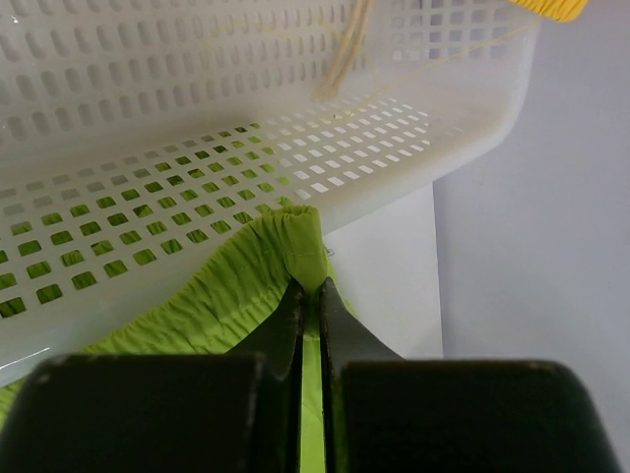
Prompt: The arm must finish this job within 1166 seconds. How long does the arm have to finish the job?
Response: 1166 seconds

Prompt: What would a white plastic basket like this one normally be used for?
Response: Holding laundry or household items

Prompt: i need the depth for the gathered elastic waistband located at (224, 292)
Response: around 14.0 cm

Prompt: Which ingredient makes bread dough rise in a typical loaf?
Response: Yeast

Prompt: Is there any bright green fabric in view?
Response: Yes, there is bright green fabric in view.

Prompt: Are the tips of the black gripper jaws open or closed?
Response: Closed

